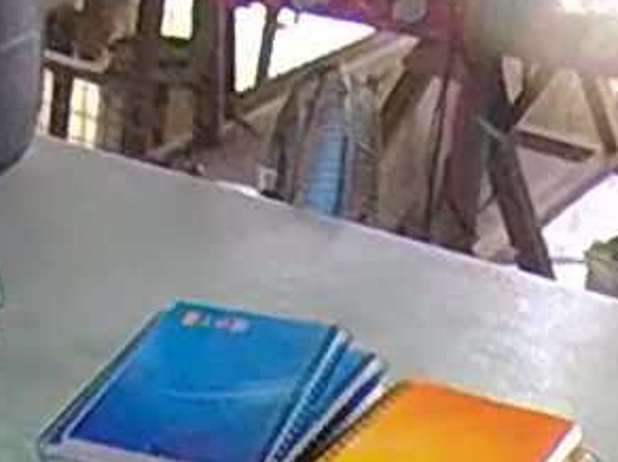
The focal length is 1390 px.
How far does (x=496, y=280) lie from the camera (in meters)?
1.279

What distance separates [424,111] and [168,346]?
2058mm

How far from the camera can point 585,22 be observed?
2.353 metres

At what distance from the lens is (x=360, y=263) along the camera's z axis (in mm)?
1307

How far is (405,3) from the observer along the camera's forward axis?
2.678 metres

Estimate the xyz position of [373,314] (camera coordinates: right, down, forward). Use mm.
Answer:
(58, 76, 1252)

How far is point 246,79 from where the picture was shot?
2.948 m

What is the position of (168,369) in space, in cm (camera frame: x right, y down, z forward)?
(-6.2, 6.1, 61.0)

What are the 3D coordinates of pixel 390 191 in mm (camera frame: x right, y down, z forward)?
(165, -79, 2834)

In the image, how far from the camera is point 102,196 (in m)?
1.466

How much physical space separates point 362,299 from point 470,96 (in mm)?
1181

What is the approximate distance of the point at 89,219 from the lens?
1.449 metres

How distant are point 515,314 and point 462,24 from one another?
1163mm

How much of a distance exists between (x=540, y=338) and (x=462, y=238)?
132.4 centimetres

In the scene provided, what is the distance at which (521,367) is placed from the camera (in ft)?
3.929

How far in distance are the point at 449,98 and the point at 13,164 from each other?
108.2 centimetres

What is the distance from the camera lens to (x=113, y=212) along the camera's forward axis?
1.450 metres

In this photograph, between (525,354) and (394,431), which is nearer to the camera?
(394,431)

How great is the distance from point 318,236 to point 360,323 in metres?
0.125
